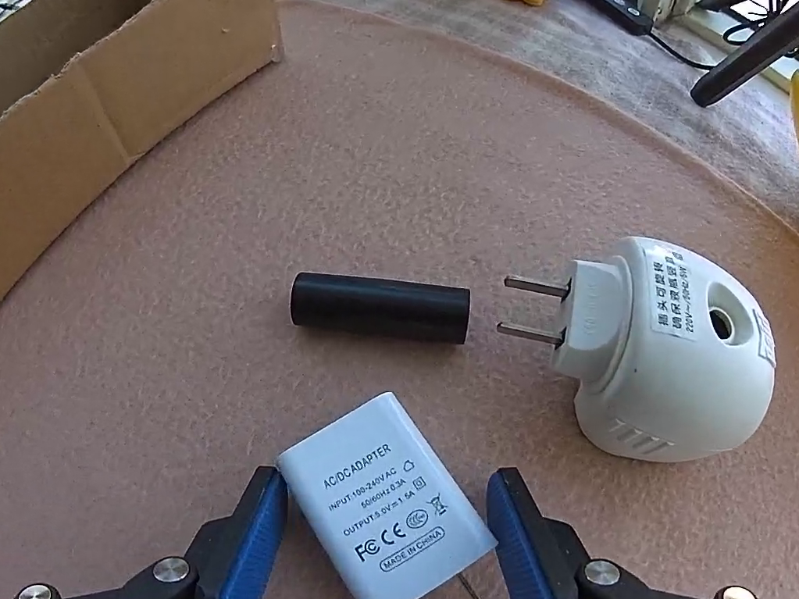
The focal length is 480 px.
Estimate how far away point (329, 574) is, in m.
0.12
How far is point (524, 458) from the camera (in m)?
0.13
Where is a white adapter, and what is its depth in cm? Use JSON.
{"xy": [666, 344], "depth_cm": 9.2}
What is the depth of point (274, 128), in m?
0.19
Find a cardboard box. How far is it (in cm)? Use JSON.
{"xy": [119, 52], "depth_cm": 13.5}
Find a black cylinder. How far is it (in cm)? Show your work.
Pixel: (367, 306)
Opposite edges: (290, 297), (469, 317)
Span in the image = sqrt((469 - 290)**2 + (317 - 297)**2) = 180 px
Actual span ~ 5.2 cm
Depth = focal length * actual span / span in the image = 480 * 5.2 / 180 = 13.9 cm
